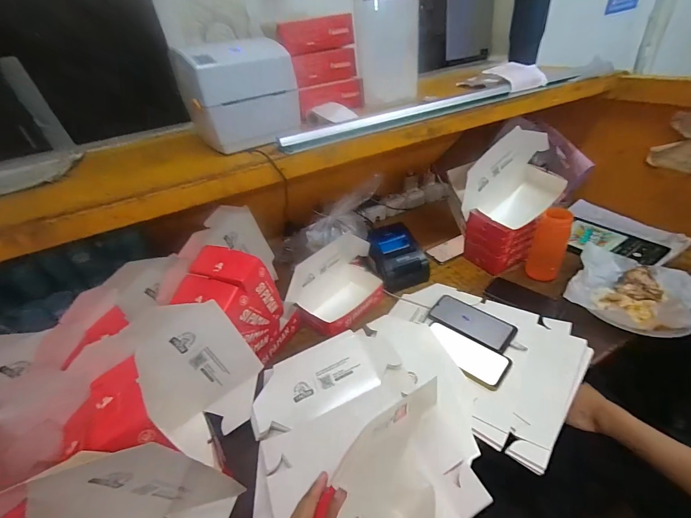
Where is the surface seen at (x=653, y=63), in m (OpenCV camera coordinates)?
(1.366, -0.869, 1.444)

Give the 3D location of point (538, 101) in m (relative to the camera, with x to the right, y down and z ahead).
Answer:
(0.454, -0.371, 0.763)

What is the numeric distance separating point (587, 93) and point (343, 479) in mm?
1029

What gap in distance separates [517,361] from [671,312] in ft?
0.969

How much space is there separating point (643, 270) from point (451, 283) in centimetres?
39.7

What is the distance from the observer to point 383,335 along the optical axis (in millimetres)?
669

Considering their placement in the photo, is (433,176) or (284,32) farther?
(433,176)

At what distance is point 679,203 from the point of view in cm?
82.2

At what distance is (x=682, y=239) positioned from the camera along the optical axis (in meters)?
0.809

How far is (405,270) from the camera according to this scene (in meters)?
0.823

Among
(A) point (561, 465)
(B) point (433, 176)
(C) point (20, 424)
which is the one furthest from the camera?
(B) point (433, 176)

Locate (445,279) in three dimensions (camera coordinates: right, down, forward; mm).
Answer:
(259, 54, 837)

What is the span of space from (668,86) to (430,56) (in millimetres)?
1080

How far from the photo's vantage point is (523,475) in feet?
3.001

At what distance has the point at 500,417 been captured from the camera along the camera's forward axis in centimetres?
53.7

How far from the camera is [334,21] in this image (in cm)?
73.2

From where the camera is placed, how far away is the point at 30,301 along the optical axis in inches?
28.32

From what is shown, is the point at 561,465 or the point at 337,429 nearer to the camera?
the point at 337,429

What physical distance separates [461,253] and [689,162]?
1.831 feet

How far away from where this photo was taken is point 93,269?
32.16 inches

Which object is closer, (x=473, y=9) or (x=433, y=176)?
(x=433, y=176)

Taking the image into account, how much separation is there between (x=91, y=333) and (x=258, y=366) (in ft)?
0.897

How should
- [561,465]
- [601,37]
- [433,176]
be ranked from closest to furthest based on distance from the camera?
[561,465], [433,176], [601,37]
